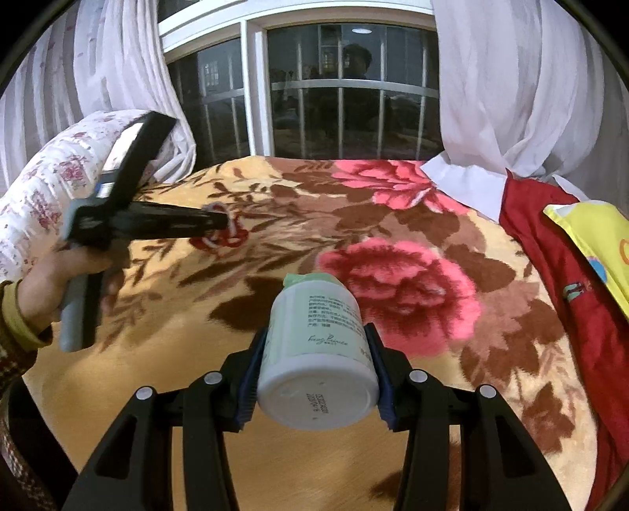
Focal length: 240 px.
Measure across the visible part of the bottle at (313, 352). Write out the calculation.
True size ≈ 4.2 cm
Edge pixels: (263, 352), (370, 352)
Apparent size = 370 − 263 = 107 px
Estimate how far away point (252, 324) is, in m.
0.24
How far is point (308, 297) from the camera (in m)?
0.11
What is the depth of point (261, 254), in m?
0.31
